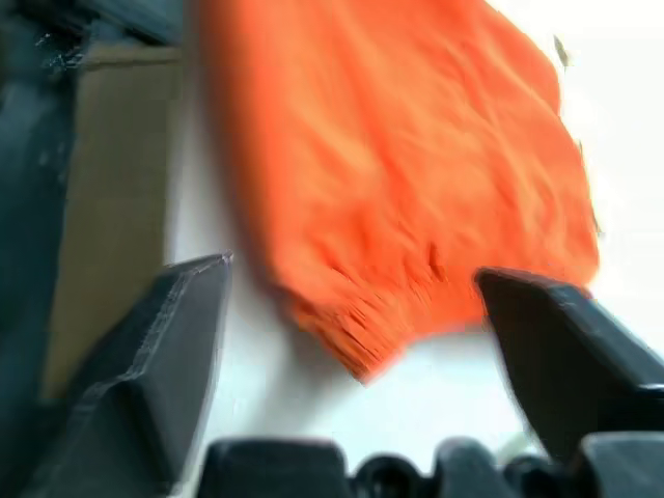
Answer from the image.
Work out how far the surface at [421, 172] is from the camera's viewpoint. Round it.
About 21cm.
How far is the shorts @ [405, 176] from me, looking through this camera? Round it.
About 20cm.
Tell me how far into the scene the surface at [184, 315] sits, measured from the camera. Round it.
About 7cm.
